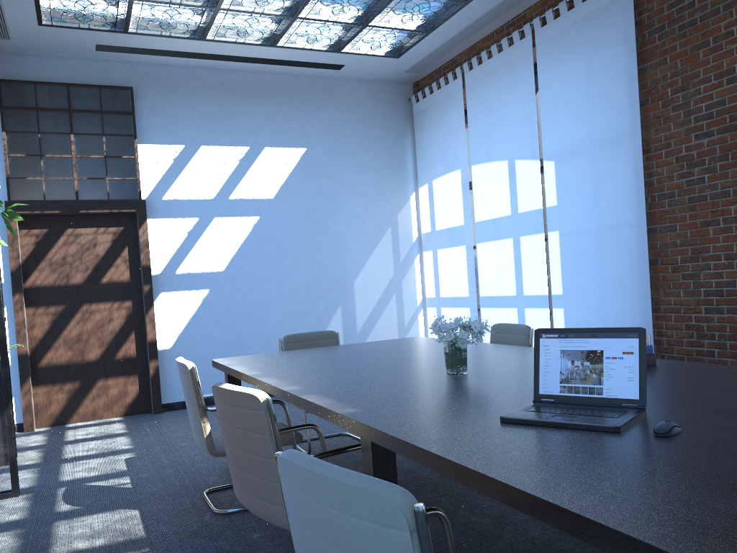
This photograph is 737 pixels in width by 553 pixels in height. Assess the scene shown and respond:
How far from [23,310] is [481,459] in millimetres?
6378

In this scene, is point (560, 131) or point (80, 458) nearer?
point (80, 458)

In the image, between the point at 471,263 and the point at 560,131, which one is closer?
the point at 560,131

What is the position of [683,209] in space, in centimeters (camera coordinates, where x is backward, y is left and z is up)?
(-500, -247, 73)

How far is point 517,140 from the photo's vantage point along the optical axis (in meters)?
6.67

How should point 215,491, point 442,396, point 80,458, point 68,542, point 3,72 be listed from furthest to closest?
point 3,72 > point 80,458 > point 215,491 > point 68,542 > point 442,396

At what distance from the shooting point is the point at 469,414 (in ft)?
7.44

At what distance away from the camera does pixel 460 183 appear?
7.71 metres

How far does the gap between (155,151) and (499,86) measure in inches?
155

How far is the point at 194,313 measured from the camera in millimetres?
7514

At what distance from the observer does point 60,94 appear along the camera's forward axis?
6.90m

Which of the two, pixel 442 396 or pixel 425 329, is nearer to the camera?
pixel 442 396

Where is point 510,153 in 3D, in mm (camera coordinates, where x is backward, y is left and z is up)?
(-6781, -1511, 1583)

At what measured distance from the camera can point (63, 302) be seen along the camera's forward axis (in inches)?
275

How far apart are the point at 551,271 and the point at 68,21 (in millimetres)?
5272

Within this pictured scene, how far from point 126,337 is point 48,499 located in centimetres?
314

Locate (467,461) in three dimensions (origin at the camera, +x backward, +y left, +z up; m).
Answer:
(-1.68, -0.26, -0.42)

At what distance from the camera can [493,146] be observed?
7051 millimetres

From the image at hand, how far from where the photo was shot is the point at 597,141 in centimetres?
566

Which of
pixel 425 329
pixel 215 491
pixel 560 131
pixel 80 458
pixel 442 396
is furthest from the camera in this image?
pixel 425 329

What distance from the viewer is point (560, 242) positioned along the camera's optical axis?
6188 millimetres

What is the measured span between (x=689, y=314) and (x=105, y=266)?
5909 mm

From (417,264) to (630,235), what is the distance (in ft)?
12.1
